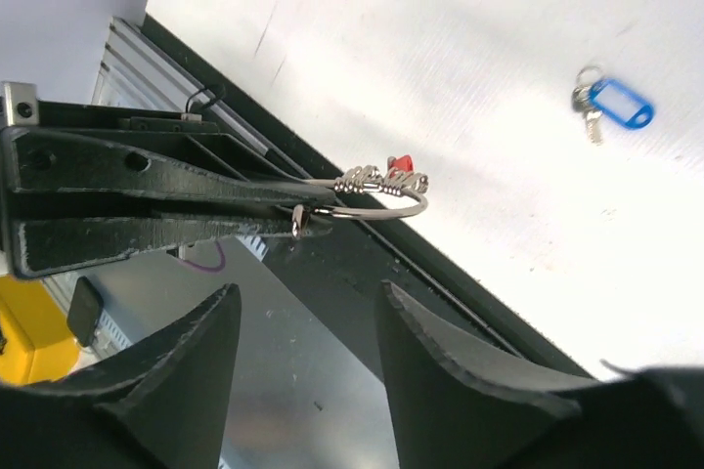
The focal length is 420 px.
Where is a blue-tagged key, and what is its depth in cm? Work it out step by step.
Location: (622, 105)
Endpoints: (592, 85), (648, 122)
Apparent size = sqrt((648 - 592)^2 + (122 - 85)^2) = 67 px
Actual size ≈ 4.9 cm
Depth = focal length * actual size / apparent size = 420 * 4.9 / 67 = 30.7 cm
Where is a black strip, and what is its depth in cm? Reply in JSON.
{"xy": [443, 274], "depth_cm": 42.6}
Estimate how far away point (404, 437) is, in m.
0.101
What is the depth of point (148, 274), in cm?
68.3
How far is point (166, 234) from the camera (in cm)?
17.8
